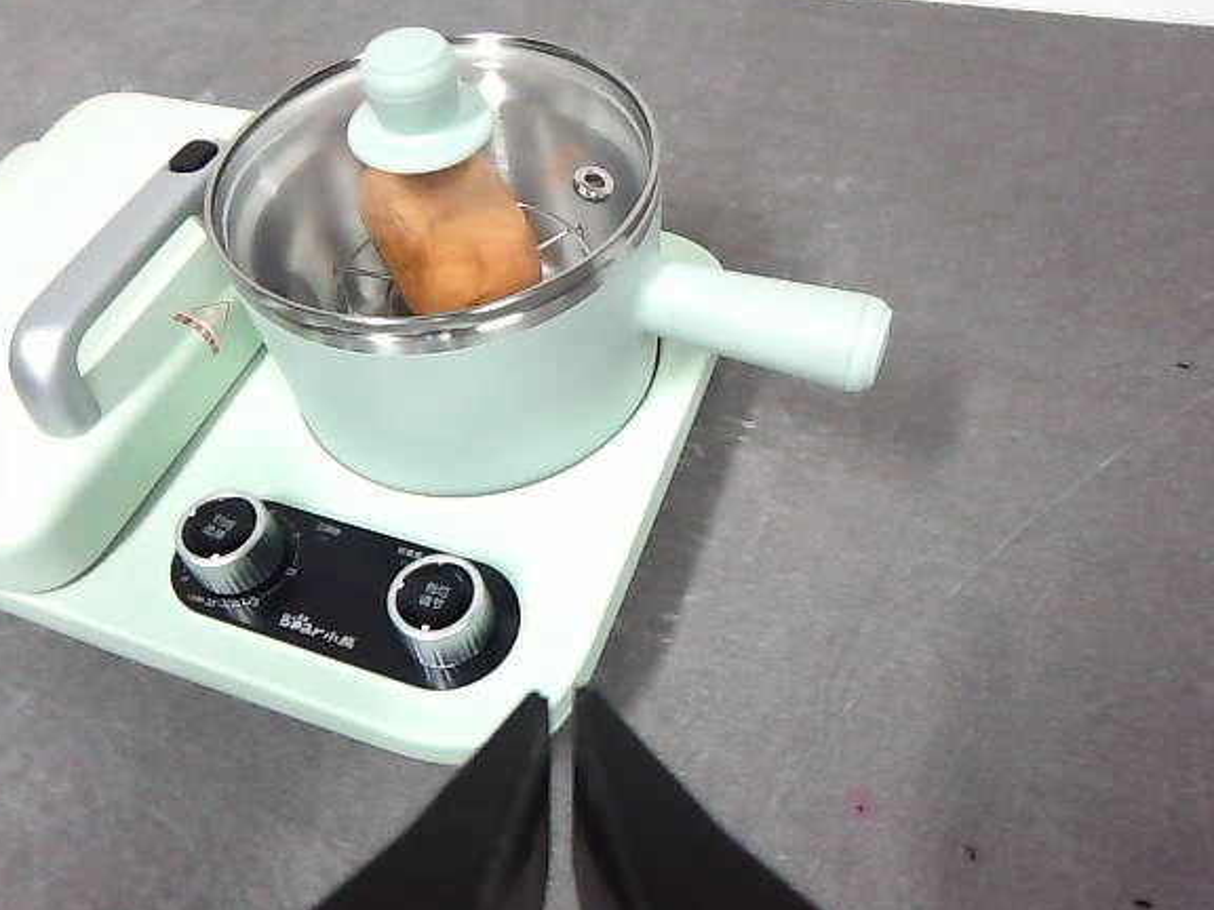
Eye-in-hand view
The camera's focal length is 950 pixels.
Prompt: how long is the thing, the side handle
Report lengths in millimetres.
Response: 83

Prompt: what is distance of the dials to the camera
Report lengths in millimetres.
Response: 314

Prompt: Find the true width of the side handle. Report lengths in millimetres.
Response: 29

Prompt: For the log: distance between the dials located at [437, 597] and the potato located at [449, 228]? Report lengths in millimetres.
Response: 127

